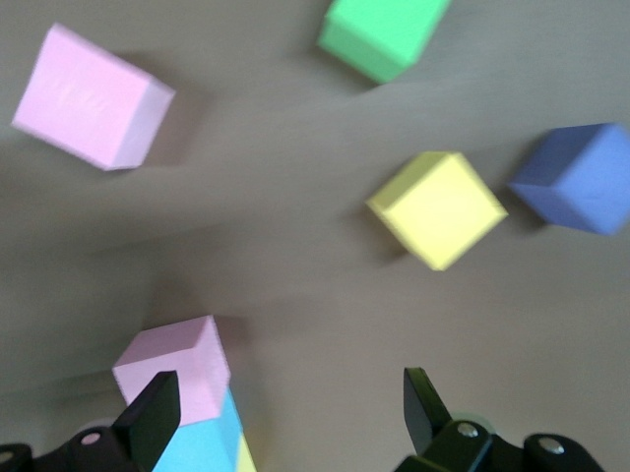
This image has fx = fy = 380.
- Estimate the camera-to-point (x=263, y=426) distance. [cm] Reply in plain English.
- Depth: 35.8 centimeters.
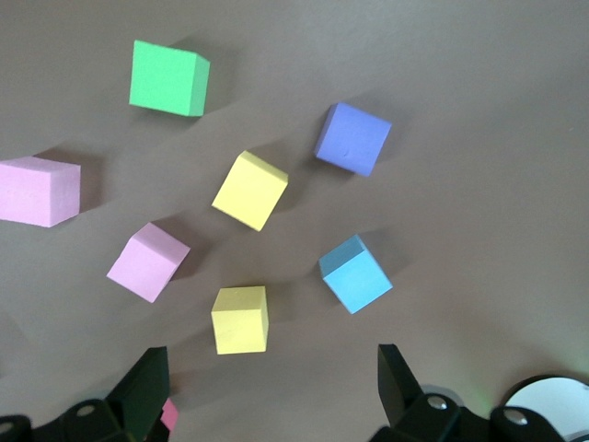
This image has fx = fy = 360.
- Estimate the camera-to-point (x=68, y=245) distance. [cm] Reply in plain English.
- Depth: 46.2 centimeters.
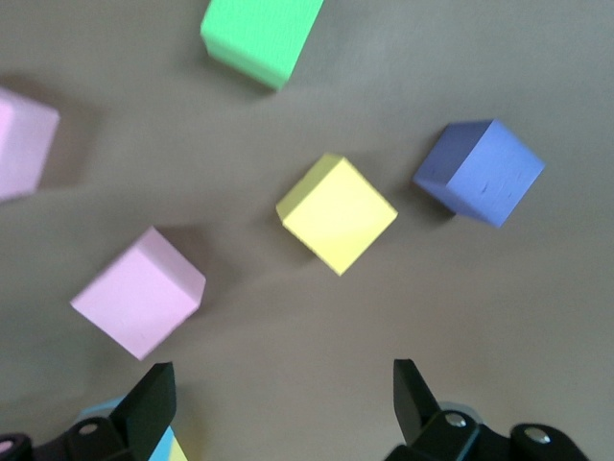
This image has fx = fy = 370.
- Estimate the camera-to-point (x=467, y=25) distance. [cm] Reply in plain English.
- Depth: 30.8 centimeters.
